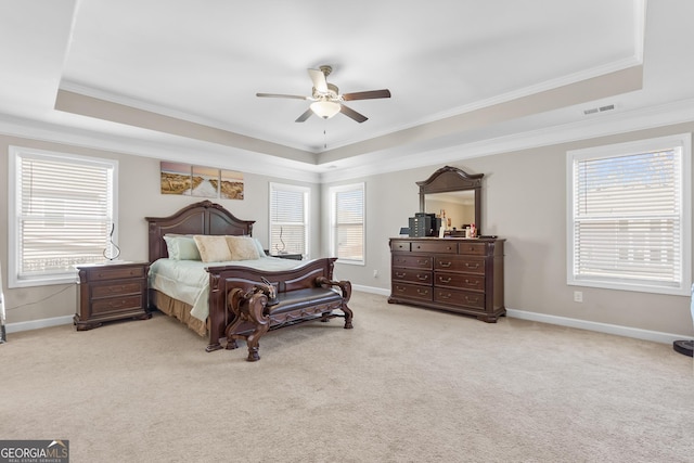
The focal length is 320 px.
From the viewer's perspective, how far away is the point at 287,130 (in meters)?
5.11

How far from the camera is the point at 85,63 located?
10.1 ft

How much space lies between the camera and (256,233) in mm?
6070

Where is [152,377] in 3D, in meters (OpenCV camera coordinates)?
(-1.56, 1.17, 2.59)

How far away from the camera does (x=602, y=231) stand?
3.88 m

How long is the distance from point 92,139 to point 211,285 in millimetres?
2911

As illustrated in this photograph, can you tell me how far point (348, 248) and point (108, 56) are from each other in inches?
188

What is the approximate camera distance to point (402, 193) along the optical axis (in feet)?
19.0

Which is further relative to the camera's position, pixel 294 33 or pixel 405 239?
pixel 405 239

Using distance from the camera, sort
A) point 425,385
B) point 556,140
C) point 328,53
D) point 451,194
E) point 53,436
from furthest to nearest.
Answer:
point 451,194 > point 556,140 > point 328,53 > point 425,385 > point 53,436

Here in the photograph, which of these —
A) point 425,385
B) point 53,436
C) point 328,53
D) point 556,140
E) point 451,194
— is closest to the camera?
point 53,436

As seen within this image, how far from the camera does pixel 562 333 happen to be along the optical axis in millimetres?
3775

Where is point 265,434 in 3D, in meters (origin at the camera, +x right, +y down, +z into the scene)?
(-0.48, 1.18, 1.89)

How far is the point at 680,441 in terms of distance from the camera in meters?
1.82

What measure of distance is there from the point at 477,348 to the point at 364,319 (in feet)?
5.00

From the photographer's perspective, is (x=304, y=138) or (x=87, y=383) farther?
(x=304, y=138)

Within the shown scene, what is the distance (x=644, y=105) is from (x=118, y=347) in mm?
5966

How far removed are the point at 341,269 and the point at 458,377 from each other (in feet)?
14.2

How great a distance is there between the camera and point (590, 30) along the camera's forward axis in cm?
260

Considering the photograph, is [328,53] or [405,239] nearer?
[328,53]

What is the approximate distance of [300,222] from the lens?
6.86 metres

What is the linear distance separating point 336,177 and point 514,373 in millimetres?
5023

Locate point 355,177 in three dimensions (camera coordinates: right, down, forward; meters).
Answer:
(0.16, -1.09, 6.53)
